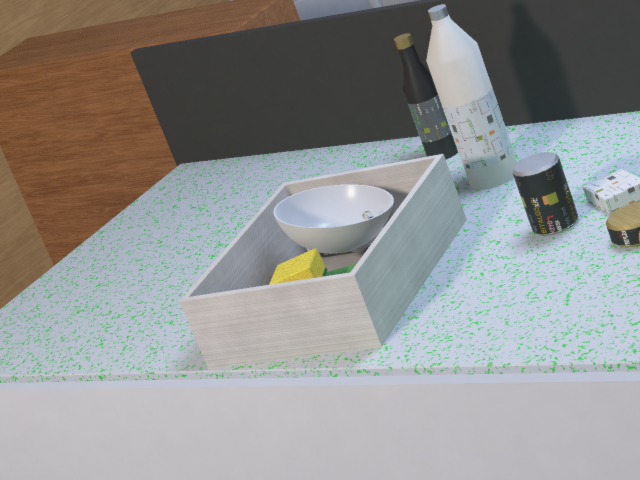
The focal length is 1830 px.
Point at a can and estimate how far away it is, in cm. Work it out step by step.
Position in the image: (545, 193)
Edges: (532, 155), (558, 232)
Span in the image = sqrt((558 - 532)**2 + (232 - 155)**2) = 81 px
Real span ~ 12.3 cm
Distance from the camera = focal length * real span / span in the image = 1830 * 12.3 / 81 = 277.9 cm
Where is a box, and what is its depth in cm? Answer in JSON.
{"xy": [613, 191], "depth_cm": 278.8}
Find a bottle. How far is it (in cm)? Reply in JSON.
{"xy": [424, 102], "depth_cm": 320.4}
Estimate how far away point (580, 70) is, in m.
3.148
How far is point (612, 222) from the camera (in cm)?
266.2
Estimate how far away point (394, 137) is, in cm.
343.8
